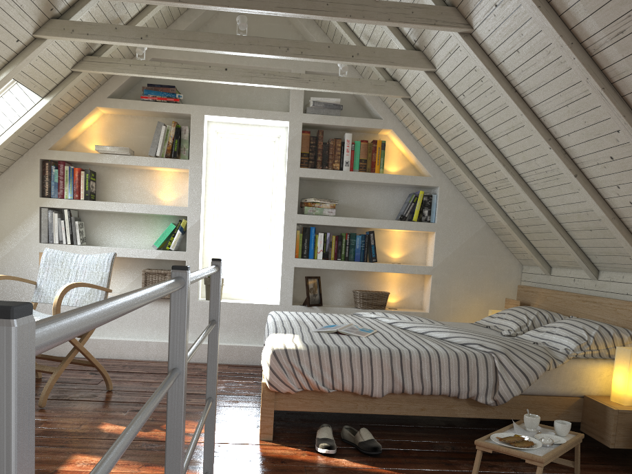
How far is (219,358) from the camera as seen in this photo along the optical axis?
14.3 ft

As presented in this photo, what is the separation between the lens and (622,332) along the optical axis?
2.88 meters

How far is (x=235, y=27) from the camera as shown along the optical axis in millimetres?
4687

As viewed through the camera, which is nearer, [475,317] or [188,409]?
[188,409]

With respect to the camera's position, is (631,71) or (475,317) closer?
(631,71)

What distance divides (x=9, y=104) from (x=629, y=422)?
12.6ft

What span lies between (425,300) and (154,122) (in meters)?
2.44

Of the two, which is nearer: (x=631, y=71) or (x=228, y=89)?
(x=631, y=71)

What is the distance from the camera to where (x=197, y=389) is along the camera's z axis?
139 inches

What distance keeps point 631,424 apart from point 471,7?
6.24 feet

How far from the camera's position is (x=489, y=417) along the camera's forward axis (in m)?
2.73

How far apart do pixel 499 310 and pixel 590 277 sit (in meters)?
0.82

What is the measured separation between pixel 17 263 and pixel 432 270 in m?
3.01

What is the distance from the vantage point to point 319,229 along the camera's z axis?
15.4ft

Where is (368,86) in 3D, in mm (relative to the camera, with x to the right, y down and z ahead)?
(333, -941, 4006)

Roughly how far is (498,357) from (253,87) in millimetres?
2896

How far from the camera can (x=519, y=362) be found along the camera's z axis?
2.64 m

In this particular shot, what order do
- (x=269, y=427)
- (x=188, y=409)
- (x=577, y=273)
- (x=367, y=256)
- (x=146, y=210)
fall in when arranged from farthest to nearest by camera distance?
(x=367, y=256) > (x=146, y=210) > (x=577, y=273) > (x=188, y=409) > (x=269, y=427)

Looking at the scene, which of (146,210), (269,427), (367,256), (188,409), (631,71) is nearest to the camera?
(631,71)

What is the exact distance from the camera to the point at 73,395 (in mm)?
3209

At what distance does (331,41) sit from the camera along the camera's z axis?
4531mm

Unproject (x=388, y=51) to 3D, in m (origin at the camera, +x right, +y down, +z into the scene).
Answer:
(0.39, -0.98, 3.41)

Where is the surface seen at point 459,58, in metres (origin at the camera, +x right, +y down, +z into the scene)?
(0.70, -0.87, 3.12)
